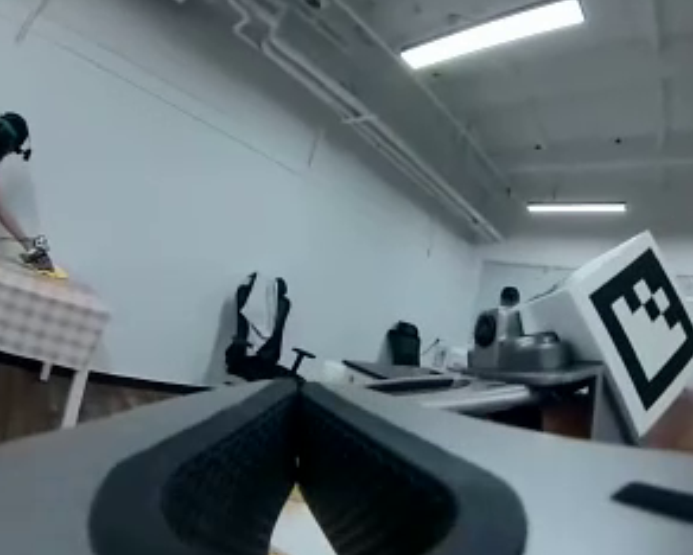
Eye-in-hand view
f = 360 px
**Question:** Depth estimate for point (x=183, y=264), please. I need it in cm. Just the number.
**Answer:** 247.6

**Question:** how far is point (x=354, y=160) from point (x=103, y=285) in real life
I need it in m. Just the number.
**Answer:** 2.696

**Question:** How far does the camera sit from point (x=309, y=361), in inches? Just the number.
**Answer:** 136.8

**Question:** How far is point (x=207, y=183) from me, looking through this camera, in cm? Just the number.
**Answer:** 251.0

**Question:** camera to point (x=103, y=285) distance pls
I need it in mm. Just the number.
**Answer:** 2064

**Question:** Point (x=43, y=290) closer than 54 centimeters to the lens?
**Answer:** No.

